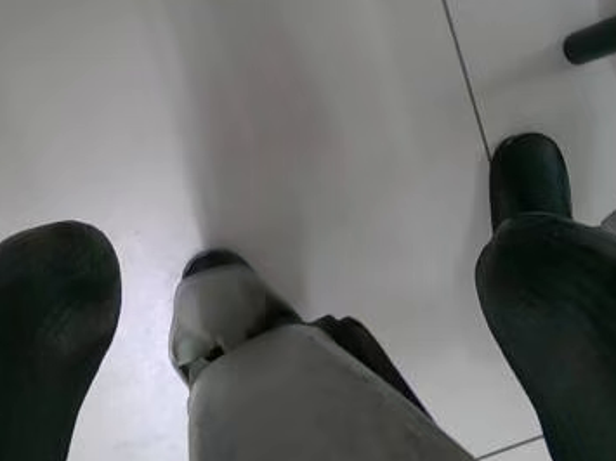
- estimated depth of the surface at [174, 21]: 60.2 centimeters
- range the surface at [174, 21] to the surface at [188, 130]: 9.5 centimeters
- direct distance the surface at [394, 222]–the surface at [238, 246]: 14.1 centimeters
- the surface at [188, 130] distance from lens: 61.1 centimeters
